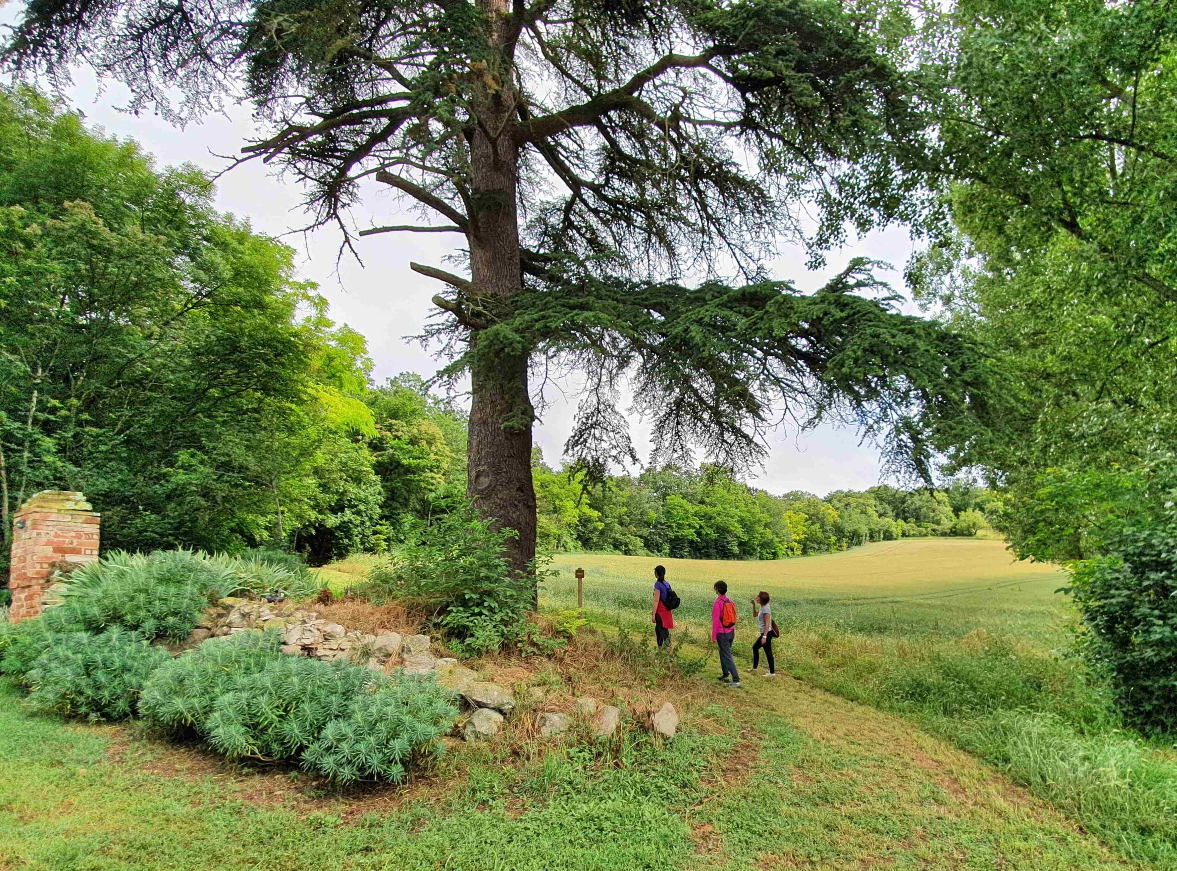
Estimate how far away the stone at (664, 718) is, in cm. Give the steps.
Edges: (664, 702), (664, 738)
Actual size ≈ 32.5 cm
Apparent size = 738 - 702 = 36 px
Focal length ≈ 570 px
Distance = focal length × actual size / apparent size = 570 × 32.5 / 36 = 514.6 cm
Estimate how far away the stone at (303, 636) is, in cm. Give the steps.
Edges: (282, 636), (323, 637)
Actual size ≈ 41.0 cm
Apparent size = √((323 - 282)² + (637 - 636)²) = 41 px
Distance = focal length × actual size / apparent size = 570 × 41.0 / 41 = 570.0 cm
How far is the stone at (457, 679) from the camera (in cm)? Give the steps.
Edges: (437, 668), (472, 684)
Actual size ≈ 35.6 cm
Apparent size = √((472 - 437)² + (684 - 668)²) = 38 px
Distance = focal length × actual size / apparent size = 570 × 35.6 / 38 = 534.0 cm
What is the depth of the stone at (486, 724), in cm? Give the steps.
Edges: (465, 722), (503, 722)
Actual size ≈ 32.0 cm
Apparent size = 503 - 465 = 38 px
Distance = focal length × actual size / apparent size = 570 × 32.0 / 38 = 480.0 cm
